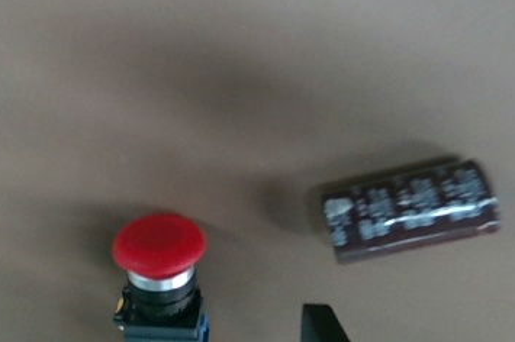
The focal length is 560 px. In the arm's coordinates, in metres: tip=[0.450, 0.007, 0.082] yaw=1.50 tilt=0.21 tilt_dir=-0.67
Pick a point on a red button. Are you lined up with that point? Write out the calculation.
Red button: pixel (160, 264)
Where the gripper would land: (176, 191)
Gap right in the picture ≈ -0.004 m
Gap up in the picture ≈ -0.017 m
Picture right, in the arm's axes = (cos(yaw), sin(yaw)) = (cos(1.50), sin(1.50)) = (0.071, 0.997)
Picture up, in the arm's axes = (-sin(yaw), cos(yaw)) = (-0.997, 0.071)
Move = gap right × picture right + gap up × picture up = -0.004 × (0.071, 0.997) + (-0.017) × (-0.997, 0.071) = (0.017, -0.005) m
Target = tip + move = (0.450, 0.007) + (0.017, -0.005) = (0.467, 0.002) m
Length of the move = √(0.017² + (-0.005)²) = 0.018 m
Lined up (within 0.02 m)? 0.018 < 0.02, so yes
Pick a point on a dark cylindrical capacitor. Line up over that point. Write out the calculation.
Dark cylindrical capacitor: pixel (411, 206)
Where the gripper would land: (176, 191)
Gap right in the picture ≈ 0.093 m
Gap up in the picture ≈ 0.008 m (as if seen from straight overhead; perspective puts the point's pixel below the landing spot)
Picture right, in the arm's axes = (cos(yaw), sin(yaw)) = (cos(1.50), sin(1.50)) = (0.071, 0.997)
Picture up, in the arm's axes = (-sin(yaw), cos(yaw)) = (-0.997, 0.071)
Move = gap right × picture right + gap up × picture up = 0.093 × (0.071, 0.997) + 0.008 × (-0.997, 0.071) = (-0.001, 0.093) m
Target = tip + move = (0.450, 0.007) + (-0.001, 0.093) = (0.449, 0.100) m
Length of the move = √((-0.001)² + 0.093²) = 0.093 m
Lined up before moving (within 0.02 m)? 0.093 ≥ 0.02, so no
